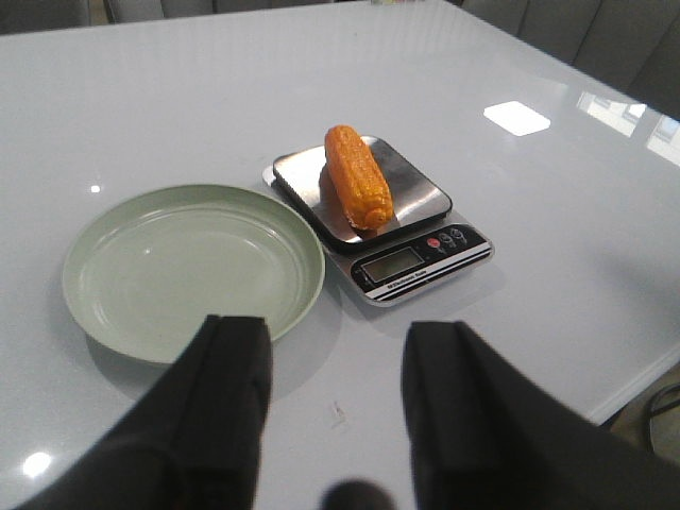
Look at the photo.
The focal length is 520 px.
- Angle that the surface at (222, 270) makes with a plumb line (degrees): 89
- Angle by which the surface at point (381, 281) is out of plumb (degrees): 88
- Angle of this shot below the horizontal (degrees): 44
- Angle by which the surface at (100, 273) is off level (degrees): 20
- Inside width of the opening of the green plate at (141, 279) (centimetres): 18.2
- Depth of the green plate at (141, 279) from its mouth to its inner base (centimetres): 2.2
